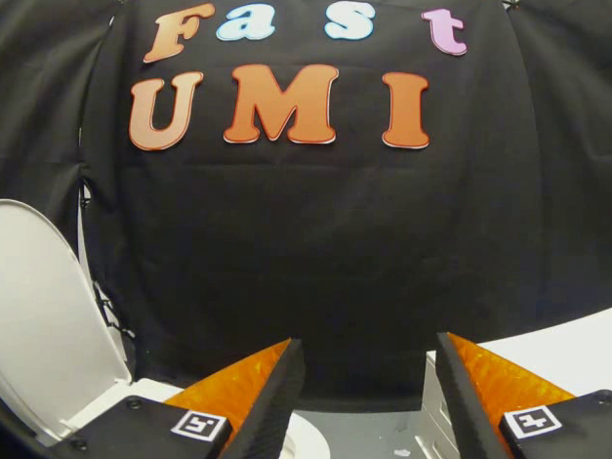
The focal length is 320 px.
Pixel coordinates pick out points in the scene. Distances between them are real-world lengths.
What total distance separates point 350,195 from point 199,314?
872 mm

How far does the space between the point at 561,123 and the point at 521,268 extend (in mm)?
722

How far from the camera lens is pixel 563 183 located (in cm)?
91.0

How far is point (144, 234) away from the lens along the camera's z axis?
1243mm

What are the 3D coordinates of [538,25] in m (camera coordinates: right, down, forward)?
(0.951, -1.023, 0.785)

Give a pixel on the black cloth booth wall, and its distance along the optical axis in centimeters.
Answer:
[345,259], 115.7 centimeters

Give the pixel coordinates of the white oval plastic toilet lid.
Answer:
(32, 309)

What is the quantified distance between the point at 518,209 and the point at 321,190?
799 millimetres

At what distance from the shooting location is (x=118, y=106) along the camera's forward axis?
3.747 feet

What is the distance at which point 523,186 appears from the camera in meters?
1.04

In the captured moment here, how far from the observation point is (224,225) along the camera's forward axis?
1182mm

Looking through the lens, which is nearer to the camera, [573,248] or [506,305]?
[573,248]

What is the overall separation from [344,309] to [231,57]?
1.24 m

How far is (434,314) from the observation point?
1.17m

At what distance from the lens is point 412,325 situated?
118.4 cm

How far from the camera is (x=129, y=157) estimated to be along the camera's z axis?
3.900 feet

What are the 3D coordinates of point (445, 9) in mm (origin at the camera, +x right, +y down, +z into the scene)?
(562, -1138, 963)
